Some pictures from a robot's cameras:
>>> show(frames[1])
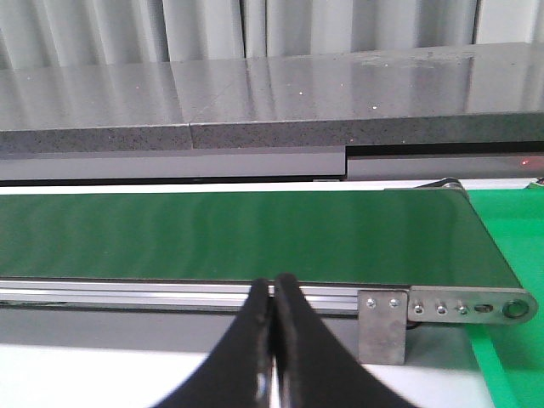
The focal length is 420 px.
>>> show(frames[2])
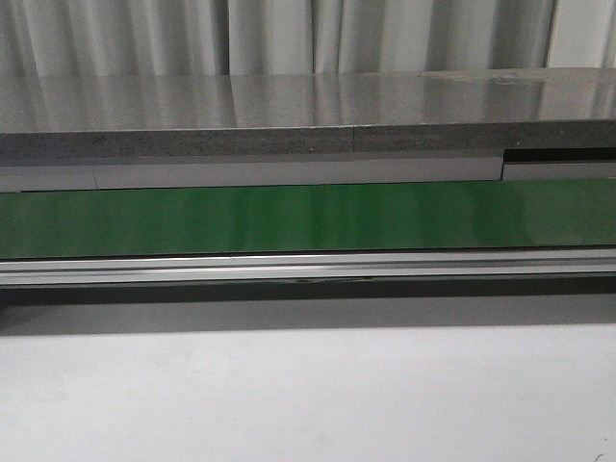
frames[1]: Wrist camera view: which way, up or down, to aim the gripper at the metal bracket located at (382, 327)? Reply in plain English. Down, in the image.
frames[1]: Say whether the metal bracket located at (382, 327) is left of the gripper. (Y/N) N.
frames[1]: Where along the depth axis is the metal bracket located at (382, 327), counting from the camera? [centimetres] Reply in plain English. Its depth is about 28.6 centimetres.
